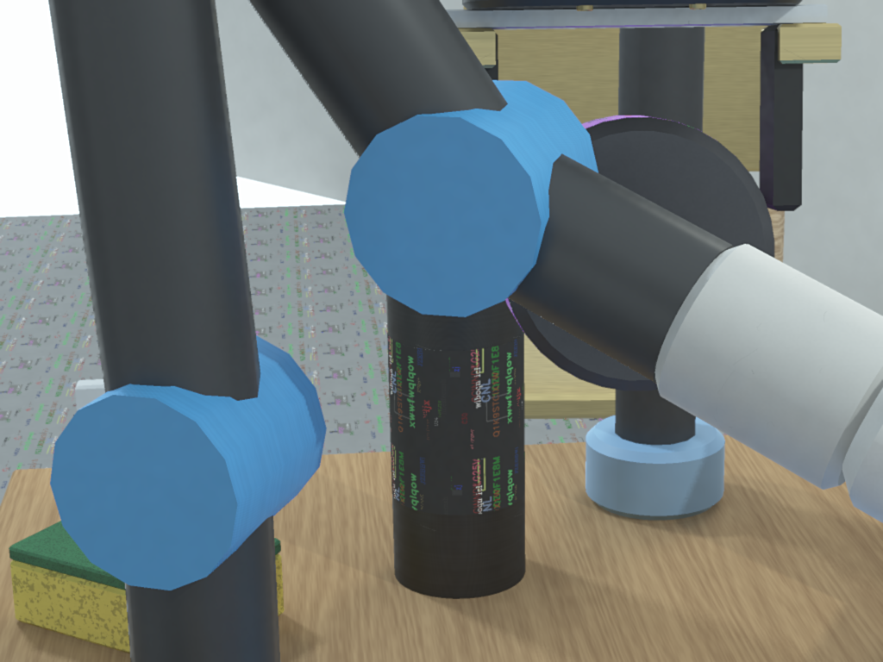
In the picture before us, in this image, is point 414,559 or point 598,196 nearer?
point 598,196

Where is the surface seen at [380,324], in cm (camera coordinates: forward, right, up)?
(394.0, -13.0, 1.4)

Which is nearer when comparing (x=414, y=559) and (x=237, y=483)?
(x=237, y=483)

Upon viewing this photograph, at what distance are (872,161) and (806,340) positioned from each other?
3427mm

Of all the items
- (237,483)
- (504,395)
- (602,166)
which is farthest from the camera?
(504,395)

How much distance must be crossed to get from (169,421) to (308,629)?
0.339 metres

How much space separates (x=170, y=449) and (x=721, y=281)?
0.476ft

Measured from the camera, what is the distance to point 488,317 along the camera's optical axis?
0.778 metres

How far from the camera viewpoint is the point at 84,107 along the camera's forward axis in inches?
18.01

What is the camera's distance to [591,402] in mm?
2056

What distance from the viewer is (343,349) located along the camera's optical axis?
377.3 cm

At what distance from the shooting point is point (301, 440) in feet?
1.644

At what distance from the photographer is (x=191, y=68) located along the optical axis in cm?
45.7

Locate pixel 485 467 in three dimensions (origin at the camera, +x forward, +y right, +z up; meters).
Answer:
(0.797, 0.019, -0.059)

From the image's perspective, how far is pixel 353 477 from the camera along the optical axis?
955 mm

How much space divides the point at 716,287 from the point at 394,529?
0.395 metres

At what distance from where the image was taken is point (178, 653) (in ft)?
1.621

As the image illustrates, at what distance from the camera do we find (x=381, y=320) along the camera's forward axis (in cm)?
397.1

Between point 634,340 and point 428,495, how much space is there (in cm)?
34.5

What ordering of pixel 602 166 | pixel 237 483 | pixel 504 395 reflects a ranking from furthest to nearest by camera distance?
1. pixel 504 395
2. pixel 602 166
3. pixel 237 483

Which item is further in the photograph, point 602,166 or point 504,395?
point 504,395

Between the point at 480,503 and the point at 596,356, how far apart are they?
24.6cm

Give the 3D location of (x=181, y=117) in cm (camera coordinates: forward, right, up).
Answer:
(45.7, -6.5, 5.3)
